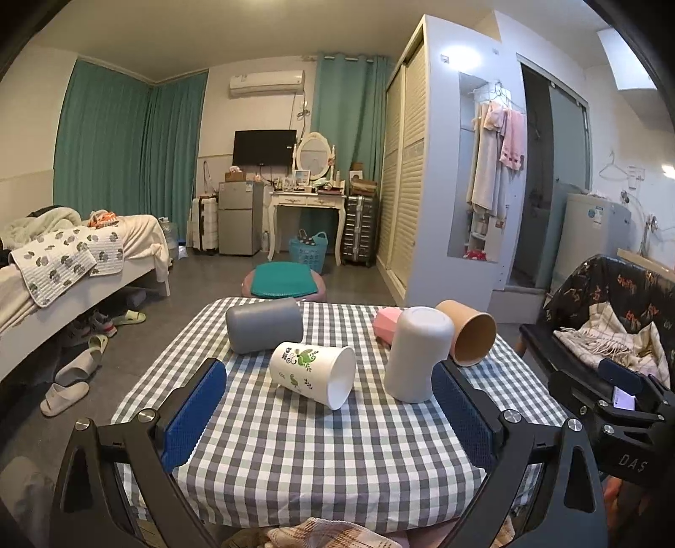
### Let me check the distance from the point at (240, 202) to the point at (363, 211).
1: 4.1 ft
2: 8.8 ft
1

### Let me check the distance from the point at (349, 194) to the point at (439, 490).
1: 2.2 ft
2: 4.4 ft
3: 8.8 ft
3

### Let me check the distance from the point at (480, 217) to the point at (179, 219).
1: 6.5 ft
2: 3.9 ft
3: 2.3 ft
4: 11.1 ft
4

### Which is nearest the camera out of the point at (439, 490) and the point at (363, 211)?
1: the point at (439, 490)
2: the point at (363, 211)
1

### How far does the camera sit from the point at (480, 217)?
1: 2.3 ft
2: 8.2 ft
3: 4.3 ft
3

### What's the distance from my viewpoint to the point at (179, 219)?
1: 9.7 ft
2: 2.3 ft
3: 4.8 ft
1

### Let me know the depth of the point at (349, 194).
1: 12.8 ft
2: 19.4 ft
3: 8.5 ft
3

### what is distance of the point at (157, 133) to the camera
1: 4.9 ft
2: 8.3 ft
2

